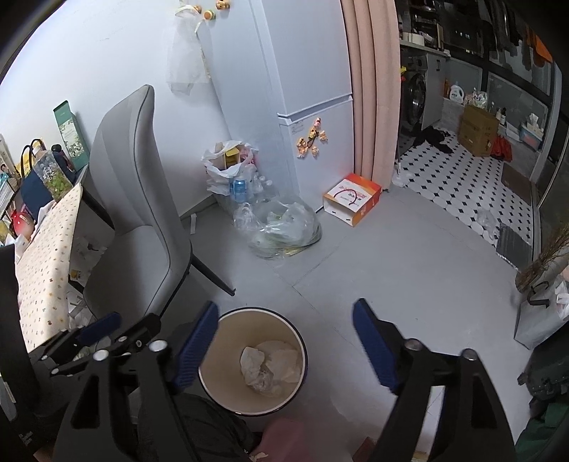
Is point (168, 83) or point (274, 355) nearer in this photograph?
point (274, 355)

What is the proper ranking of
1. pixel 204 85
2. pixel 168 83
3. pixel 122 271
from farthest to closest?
pixel 204 85 → pixel 168 83 → pixel 122 271

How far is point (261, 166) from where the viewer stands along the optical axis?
1092 mm

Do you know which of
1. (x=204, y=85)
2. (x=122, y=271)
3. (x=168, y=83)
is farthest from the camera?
(x=204, y=85)

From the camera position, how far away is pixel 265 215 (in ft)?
3.191

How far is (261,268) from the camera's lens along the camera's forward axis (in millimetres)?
1016

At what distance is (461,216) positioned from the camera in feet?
3.229

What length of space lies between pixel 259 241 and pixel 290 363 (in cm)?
54.5

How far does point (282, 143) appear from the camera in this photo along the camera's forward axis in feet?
2.750

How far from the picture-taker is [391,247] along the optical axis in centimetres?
96.2

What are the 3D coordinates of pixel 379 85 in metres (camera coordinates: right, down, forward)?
(0.412, -0.685, 0.694)

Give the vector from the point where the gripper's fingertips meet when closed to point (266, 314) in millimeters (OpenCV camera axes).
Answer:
(-40, 115, 323)

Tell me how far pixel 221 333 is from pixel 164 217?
0.313 meters

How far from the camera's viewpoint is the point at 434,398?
1.673 feet

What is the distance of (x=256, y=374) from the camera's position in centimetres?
55.6

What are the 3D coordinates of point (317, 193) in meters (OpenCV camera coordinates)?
(0.168, -0.255, 1.073)

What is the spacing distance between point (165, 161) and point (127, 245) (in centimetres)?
59.9

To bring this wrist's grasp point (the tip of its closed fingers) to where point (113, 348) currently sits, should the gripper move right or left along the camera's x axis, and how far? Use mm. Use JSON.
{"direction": "left", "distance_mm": 98}

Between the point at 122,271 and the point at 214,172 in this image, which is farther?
the point at 214,172

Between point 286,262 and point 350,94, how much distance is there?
2.876ft

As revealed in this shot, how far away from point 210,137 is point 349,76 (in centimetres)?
80.9

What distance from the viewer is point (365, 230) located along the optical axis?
1051 mm

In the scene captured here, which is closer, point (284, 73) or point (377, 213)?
point (284, 73)

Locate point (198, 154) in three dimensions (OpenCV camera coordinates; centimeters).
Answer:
(-49.1, -51.3, 111.2)

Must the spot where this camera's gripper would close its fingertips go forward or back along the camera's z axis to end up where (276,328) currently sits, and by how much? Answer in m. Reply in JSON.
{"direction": "forward", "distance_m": 0.384}

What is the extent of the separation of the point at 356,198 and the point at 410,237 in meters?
0.342

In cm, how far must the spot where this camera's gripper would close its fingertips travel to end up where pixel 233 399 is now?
43.7
